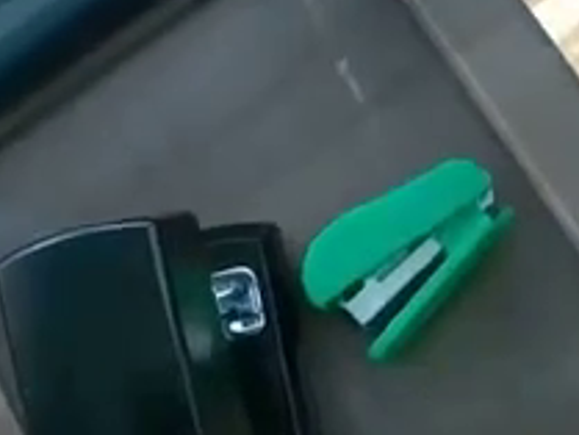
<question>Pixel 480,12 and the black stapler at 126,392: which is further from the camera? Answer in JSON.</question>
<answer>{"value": "pixel 480,12"}</answer>
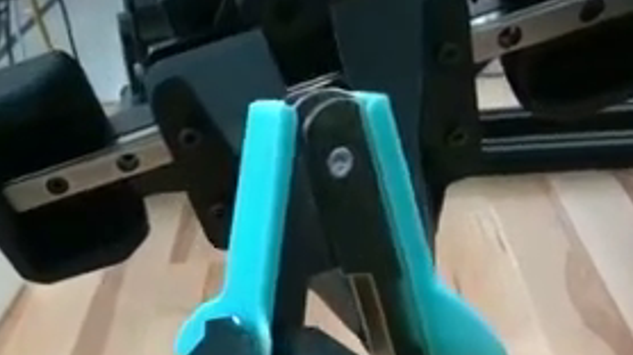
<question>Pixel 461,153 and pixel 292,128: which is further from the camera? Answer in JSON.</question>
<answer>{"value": "pixel 461,153"}</answer>
